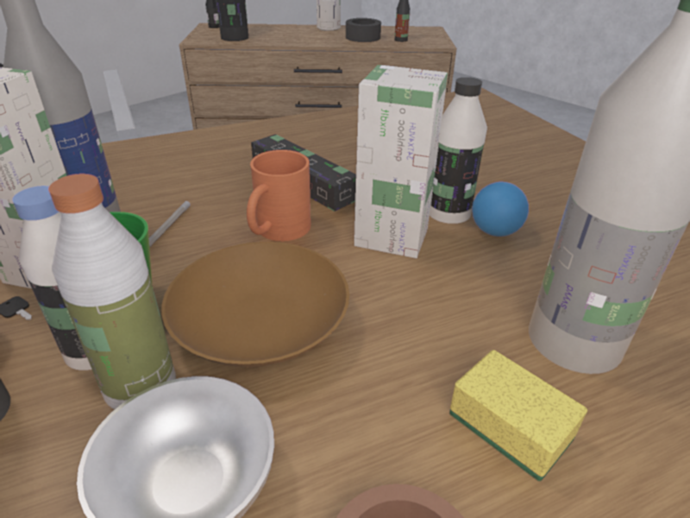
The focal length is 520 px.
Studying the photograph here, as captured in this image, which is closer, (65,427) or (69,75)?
(65,427)

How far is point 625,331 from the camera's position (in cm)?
44.5

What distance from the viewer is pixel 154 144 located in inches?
33.62

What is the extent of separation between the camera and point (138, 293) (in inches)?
14.94

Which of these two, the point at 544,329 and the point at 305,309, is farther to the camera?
the point at 305,309

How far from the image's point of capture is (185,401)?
41.3 cm

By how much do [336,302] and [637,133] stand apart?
29.0cm

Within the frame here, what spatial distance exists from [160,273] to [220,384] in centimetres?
22.1

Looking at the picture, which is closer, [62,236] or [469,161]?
[62,236]

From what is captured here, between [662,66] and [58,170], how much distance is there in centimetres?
53.5

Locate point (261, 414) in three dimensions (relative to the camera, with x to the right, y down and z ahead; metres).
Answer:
(-0.062, 0.116, 0.386)

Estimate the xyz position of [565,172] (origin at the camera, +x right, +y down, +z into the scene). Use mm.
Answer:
(338, -133, 795)

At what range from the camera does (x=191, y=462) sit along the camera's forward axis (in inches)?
15.44

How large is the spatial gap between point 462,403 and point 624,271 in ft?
0.535

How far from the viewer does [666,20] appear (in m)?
2.332

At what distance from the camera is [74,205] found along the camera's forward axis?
13.10 inches

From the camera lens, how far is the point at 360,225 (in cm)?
60.9
